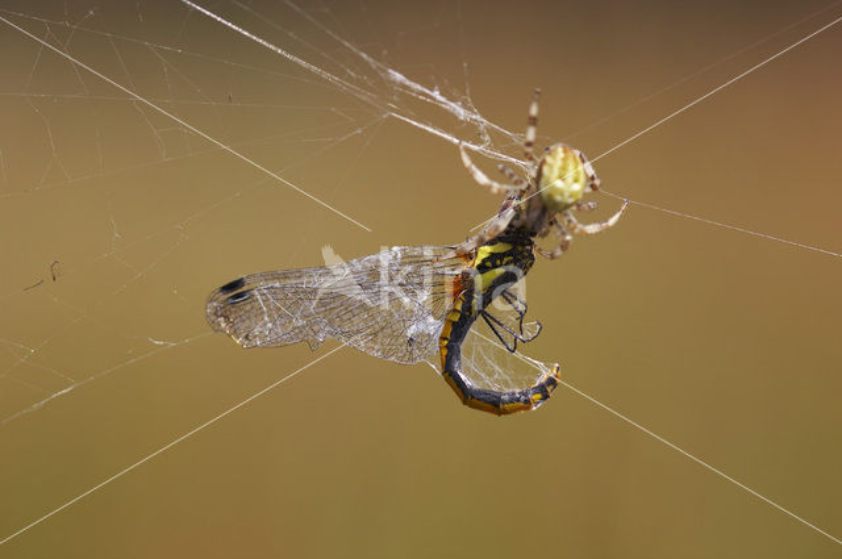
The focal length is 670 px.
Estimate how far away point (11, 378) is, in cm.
9.9
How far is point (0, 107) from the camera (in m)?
0.098
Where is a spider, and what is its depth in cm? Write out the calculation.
Location: (540, 195)
Edge pixels: (442, 257), (595, 174)
Apparent size = √((595 - 442)² + (257 - 174)²) = 174 px
True size ≈ 1.8 cm
Depth = focal length · true size / apparent size = 670 · 1.8 / 174 = 6.9 cm
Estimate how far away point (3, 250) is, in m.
0.088
